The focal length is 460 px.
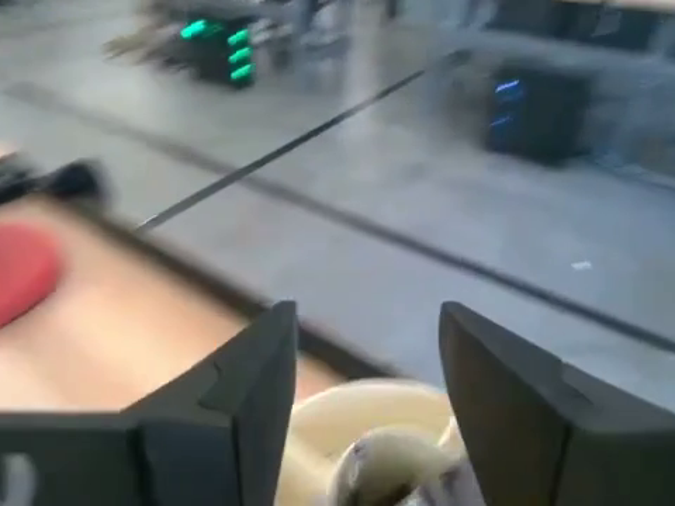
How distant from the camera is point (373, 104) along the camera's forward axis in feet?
10.483

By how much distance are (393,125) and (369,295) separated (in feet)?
5.168

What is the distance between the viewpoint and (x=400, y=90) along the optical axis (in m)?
3.434

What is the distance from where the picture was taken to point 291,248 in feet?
6.292

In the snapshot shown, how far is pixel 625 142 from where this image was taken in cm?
252.2

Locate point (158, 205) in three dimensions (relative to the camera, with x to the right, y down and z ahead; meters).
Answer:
(-0.844, -0.222, 2.118)

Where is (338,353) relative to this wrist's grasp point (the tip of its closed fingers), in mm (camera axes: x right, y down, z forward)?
(-7, 64, 267)

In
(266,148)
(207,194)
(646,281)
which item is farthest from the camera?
(266,148)

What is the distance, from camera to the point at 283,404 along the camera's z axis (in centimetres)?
9.1

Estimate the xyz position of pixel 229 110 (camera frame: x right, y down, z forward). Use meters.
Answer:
(-0.725, -0.959, 3.041)

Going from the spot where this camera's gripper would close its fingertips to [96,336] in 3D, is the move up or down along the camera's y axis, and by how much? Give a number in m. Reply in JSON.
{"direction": "down", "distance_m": 0.055}

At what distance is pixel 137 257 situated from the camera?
48.0 cm

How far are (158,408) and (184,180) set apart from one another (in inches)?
94.38

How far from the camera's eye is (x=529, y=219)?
2.141 metres

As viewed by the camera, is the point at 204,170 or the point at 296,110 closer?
the point at 204,170

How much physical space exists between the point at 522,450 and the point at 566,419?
0.55 inches

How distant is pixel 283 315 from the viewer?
0.310 feet

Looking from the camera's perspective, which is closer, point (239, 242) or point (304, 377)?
point (304, 377)

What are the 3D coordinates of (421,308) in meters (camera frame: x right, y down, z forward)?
(0.302, 0.202, 1.669)

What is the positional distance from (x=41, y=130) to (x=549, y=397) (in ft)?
10.764

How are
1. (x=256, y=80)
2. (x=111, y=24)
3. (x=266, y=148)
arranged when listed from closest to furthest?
(x=266, y=148), (x=256, y=80), (x=111, y=24)

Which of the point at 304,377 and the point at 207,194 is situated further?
the point at 207,194

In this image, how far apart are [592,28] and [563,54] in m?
0.172

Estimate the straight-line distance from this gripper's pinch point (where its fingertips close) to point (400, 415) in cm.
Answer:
16.5

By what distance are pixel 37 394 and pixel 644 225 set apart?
96.64 inches

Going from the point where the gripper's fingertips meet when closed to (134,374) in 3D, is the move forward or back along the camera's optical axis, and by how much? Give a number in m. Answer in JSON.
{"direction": "forward", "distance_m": 0.254}

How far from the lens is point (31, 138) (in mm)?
2597
